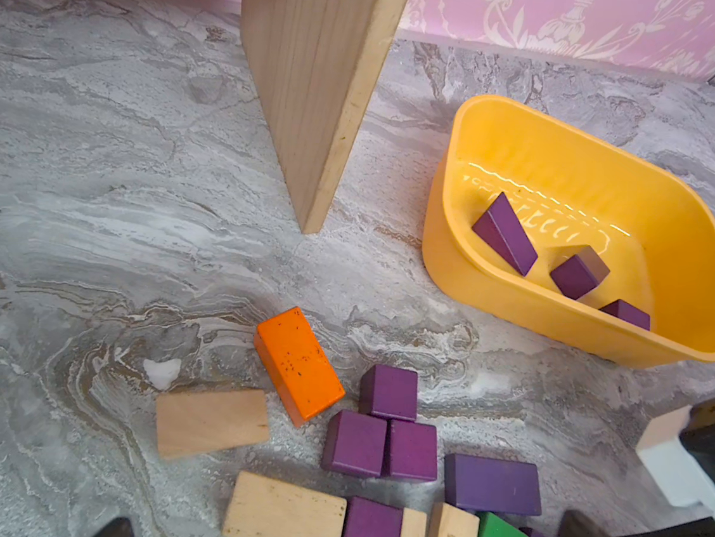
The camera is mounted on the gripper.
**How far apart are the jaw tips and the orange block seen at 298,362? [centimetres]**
16.1

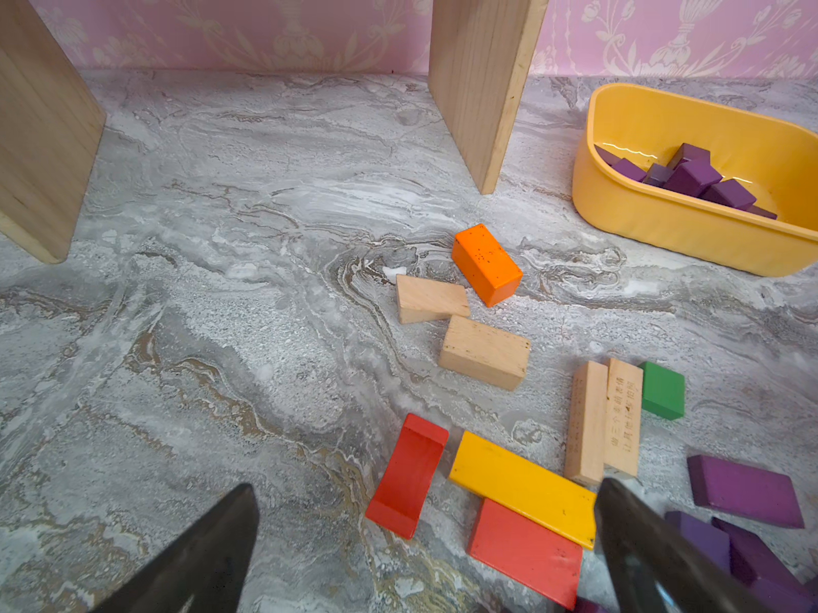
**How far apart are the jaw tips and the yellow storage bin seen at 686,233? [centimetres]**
33.5

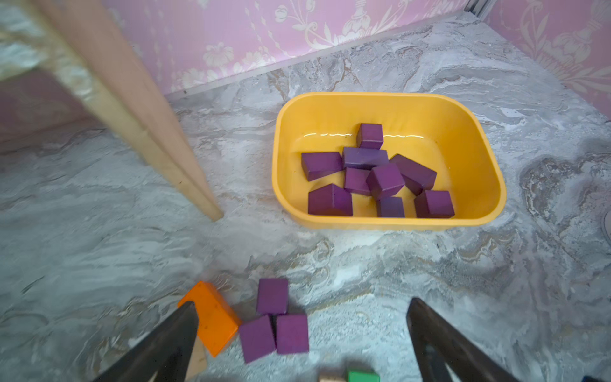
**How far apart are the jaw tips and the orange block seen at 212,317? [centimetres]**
15.2

